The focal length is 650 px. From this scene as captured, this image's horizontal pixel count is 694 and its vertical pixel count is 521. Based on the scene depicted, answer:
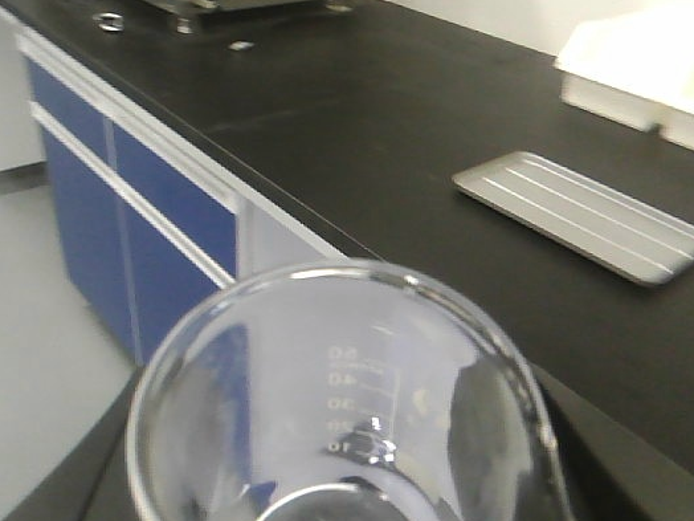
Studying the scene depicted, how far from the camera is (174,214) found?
102.9cm

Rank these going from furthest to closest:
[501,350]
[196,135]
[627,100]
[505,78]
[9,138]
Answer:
[9,138]
[505,78]
[627,100]
[196,135]
[501,350]

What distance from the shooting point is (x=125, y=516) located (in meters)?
0.079

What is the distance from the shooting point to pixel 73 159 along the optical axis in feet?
4.294

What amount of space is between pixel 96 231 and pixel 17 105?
94.3 cm

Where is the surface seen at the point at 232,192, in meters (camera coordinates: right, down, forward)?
(-0.150, -0.088, 0.854)

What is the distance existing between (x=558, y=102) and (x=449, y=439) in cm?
102.5

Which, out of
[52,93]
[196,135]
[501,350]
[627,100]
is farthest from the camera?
[52,93]

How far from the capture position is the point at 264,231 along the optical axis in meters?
0.838

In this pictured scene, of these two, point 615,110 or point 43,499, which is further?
point 615,110

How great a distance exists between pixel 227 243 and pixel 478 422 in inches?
32.90

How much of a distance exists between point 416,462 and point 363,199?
0.632 meters

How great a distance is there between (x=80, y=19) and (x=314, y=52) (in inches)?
17.11

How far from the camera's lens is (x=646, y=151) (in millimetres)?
915

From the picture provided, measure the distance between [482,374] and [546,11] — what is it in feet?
4.167

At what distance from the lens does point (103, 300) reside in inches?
57.88

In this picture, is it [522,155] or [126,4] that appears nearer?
[522,155]

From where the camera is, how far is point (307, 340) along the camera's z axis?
119 millimetres

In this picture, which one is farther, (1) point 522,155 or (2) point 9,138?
(2) point 9,138

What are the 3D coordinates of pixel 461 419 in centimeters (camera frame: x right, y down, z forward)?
(2.0, 2.7, 11.3)

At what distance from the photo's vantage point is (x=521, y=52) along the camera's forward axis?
1.259m

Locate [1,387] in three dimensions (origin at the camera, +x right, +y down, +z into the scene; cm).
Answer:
(-75.3, 27.8, 144.1)

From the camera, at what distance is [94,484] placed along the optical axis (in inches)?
3.31
